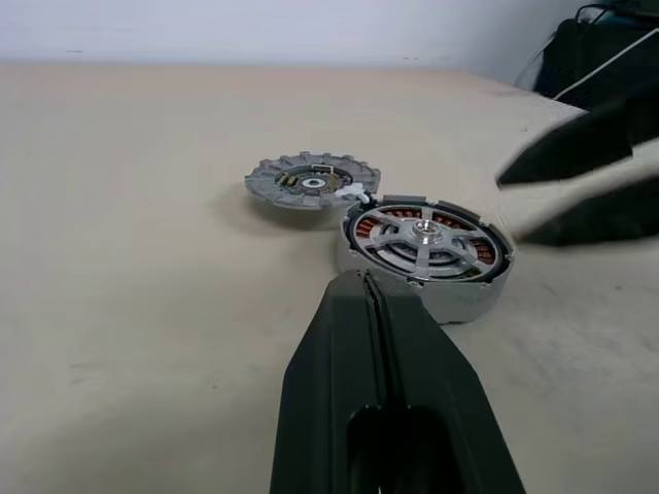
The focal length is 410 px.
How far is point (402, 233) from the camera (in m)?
0.225
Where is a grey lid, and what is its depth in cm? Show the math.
Pixel: (303, 180)
Endpoints: (245, 180), (379, 180)
Size in the image = 379 - 245 = 134 px
Actual size: about 8.8 cm
Distance from the camera = focal length * actual size / size in the image = 410 * 8.8 / 134 = 26.9 cm
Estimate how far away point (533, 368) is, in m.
0.180
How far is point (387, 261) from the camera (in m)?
0.202
